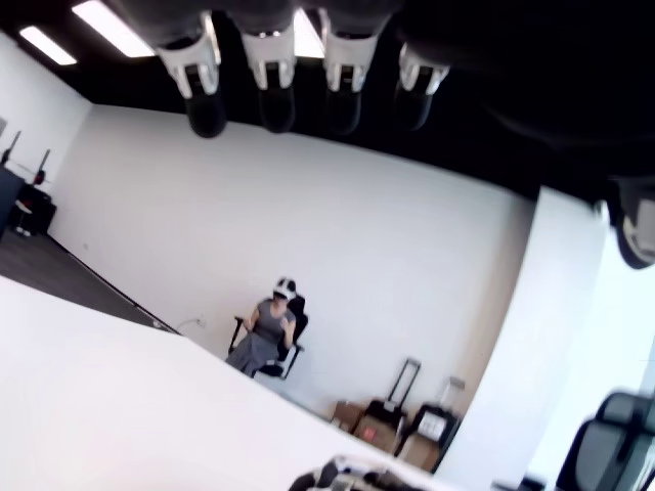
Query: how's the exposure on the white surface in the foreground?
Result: it's very bright and looks washed out, with hardly any detail.
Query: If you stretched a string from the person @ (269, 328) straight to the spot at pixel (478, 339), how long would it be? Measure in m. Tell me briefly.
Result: About 1.71 meters.
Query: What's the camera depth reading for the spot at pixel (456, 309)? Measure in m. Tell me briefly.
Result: 3.38 meters from the camera.
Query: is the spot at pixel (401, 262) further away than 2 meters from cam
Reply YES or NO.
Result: YES.
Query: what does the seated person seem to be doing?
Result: using a vr headset
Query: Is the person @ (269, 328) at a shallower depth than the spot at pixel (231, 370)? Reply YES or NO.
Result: NO.
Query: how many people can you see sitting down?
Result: just one
